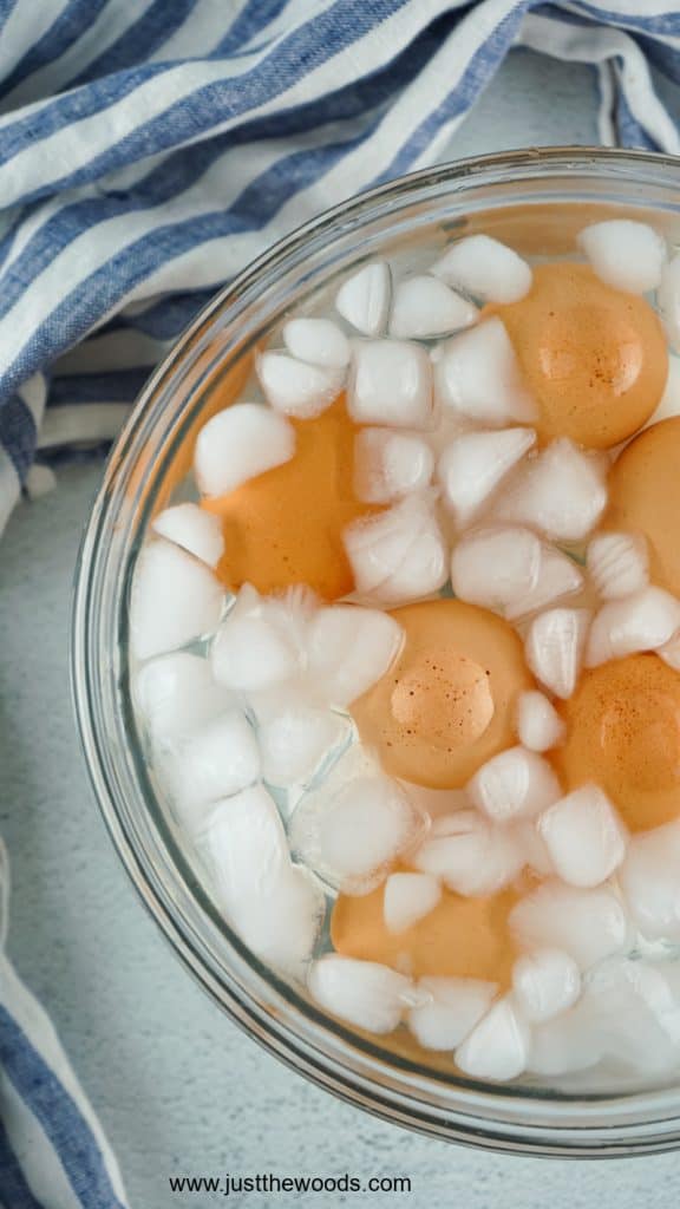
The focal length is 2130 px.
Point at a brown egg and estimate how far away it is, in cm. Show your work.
Pixel: (294, 515)
Opposite edges: (257, 588), (342, 399)
Apparent size = sqrt((342 - 257)**2 + (588 - 399)**2) = 207 px
True size ~ 5.3 cm
Depth = focal length * true size / apparent size = 2130 * 5.3 / 207 = 54.5 cm
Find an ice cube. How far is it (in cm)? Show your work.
Pixel: (262, 880)
Opposite edges: (229, 798), (299, 972)
Apparent size = sqrt((299 - 229)**2 + (972 - 798)**2) = 188 px
True size ~ 4.8 cm
Depth = focal length * true size / apparent size = 2130 * 4.8 / 188 = 54.4 cm
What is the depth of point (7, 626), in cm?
64.2
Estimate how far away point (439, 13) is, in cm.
61.4
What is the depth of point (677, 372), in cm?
55.1
